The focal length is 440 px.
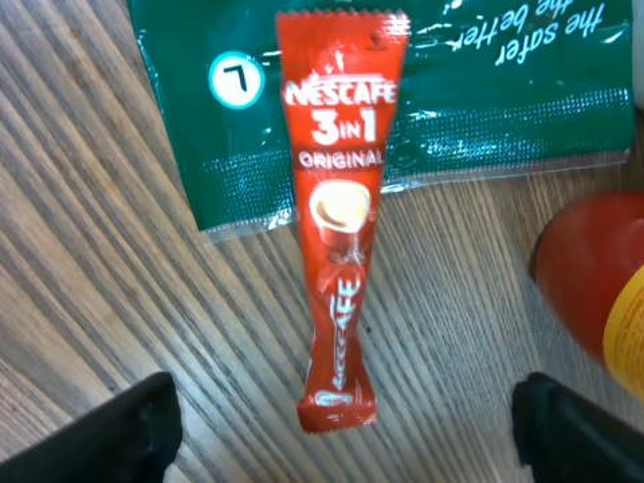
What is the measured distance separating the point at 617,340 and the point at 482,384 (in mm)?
83

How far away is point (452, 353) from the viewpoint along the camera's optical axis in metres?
0.182

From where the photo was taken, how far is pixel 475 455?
205mm

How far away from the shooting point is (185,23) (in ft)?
0.389

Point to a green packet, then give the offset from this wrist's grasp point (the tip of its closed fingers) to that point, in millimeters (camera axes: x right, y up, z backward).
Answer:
[419, 108], offset (24, 74, -35)

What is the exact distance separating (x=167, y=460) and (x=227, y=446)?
108 mm

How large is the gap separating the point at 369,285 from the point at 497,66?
87 mm

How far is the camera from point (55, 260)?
156 millimetres

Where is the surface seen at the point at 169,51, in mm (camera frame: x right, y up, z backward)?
(-41, 52, -121)

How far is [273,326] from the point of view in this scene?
171 millimetres

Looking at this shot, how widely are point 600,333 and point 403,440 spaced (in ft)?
0.361

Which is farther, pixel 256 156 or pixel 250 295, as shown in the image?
pixel 250 295

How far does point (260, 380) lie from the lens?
180mm

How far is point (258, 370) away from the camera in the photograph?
0.178m

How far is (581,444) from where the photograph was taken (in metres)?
0.069

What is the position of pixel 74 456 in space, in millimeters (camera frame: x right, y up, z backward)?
(-35, -31, -65)

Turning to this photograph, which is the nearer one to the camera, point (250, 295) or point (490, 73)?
point (490, 73)

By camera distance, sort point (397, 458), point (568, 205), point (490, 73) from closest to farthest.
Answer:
point (490, 73) → point (568, 205) → point (397, 458)
